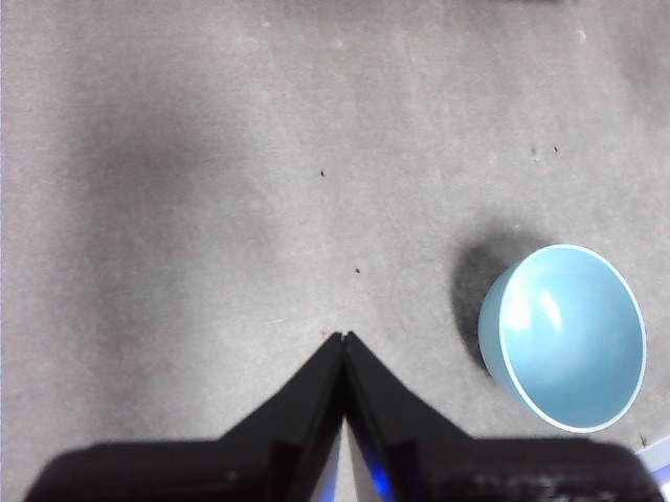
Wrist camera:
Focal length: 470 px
Along the approach axis only, how far from the fingertips to the blue bowl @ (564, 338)? [m]
approx. 0.213 m
Is the tool tip left of the blue bowl? (Y/N)
Y
